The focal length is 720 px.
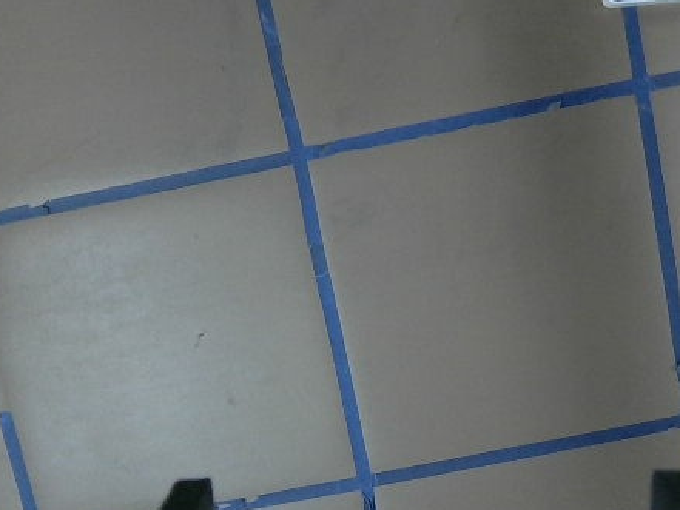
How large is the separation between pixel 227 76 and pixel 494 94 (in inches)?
7.16

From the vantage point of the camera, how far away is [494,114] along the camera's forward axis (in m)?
0.482

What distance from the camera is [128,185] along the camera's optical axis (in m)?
0.504

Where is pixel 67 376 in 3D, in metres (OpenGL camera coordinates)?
(-0.195, -0.087, -0.528)

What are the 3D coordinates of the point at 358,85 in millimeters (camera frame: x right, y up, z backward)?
(13, 115, -485)

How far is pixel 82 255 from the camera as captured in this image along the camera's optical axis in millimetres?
514

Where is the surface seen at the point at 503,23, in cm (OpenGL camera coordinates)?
(11.0, 15.5, -47.2)

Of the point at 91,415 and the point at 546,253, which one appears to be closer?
the point at 546,253

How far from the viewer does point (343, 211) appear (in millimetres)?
498

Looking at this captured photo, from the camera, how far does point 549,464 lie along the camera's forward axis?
0.517 metres

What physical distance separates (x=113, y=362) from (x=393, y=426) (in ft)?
0.676

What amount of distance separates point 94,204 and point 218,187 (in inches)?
3.43

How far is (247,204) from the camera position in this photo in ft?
1.645

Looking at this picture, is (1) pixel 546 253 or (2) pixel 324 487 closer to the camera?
(1) pixel 546 253

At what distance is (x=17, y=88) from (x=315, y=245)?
23.0 centimetres

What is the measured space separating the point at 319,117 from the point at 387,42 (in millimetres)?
68

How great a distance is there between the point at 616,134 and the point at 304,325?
253 millimetres

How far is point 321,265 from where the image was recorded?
505mm

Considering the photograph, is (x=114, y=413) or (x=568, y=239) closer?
(x=568, y=239)

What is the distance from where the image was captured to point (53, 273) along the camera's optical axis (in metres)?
0.517

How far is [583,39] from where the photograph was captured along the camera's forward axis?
1.544 ft
